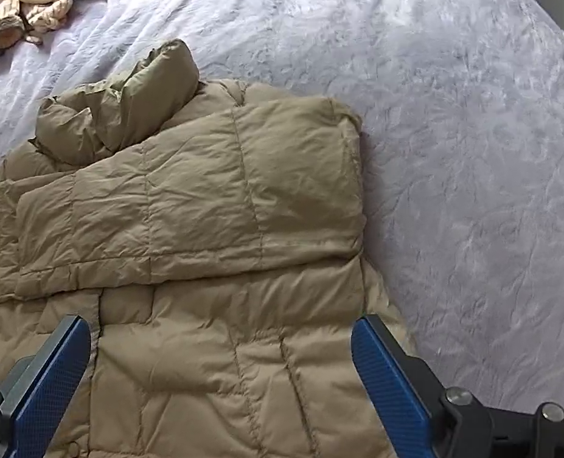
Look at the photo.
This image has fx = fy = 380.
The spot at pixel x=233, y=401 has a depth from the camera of 27 cm.
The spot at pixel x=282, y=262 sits 32 cm from the camera.
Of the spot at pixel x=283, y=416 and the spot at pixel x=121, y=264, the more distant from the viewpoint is the spot at pixel x=121, y=264.
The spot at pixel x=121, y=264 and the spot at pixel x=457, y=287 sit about 31 cm from each other.
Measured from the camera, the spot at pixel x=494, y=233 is 31 cm away.
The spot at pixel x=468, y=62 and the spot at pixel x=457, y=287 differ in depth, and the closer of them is the spot at pixel x=457, y=287.
